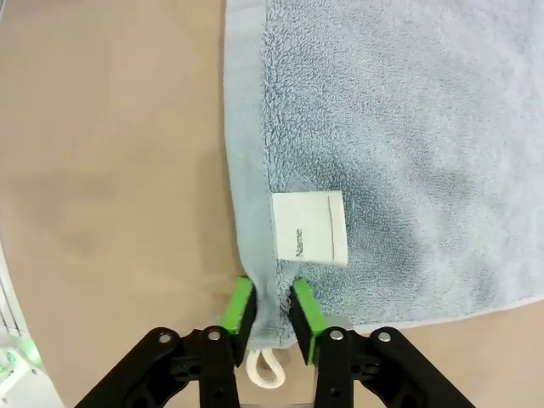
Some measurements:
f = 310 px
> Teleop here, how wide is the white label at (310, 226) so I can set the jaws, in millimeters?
Just about 32 mm.
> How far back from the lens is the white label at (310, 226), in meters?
It's 0.138 m away.
